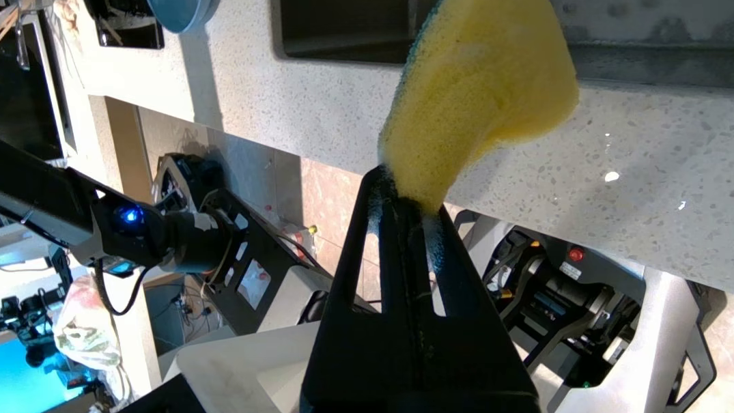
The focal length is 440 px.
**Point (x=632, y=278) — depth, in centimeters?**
87.6

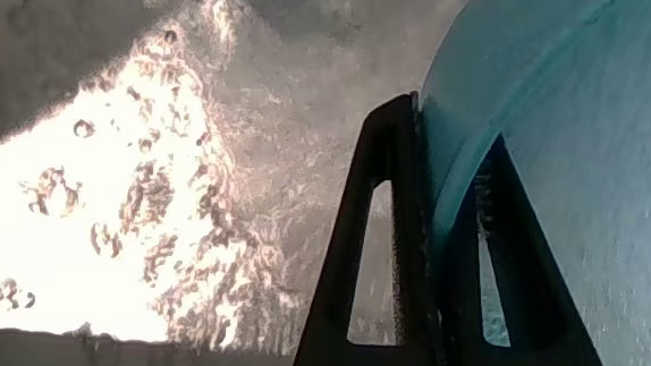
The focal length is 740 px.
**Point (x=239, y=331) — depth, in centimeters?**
31.6

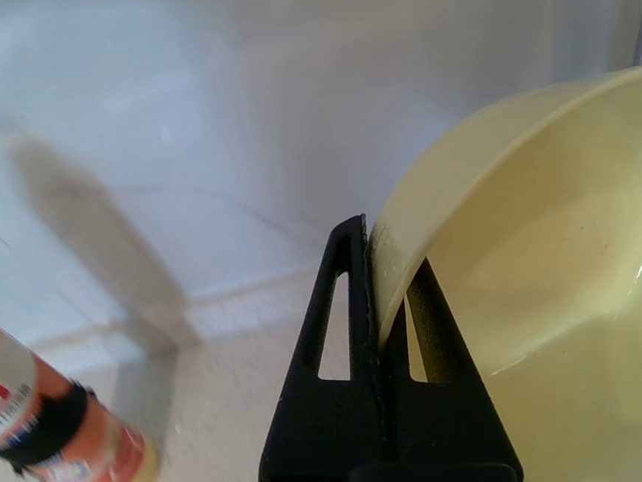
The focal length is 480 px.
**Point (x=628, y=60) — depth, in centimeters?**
31.3

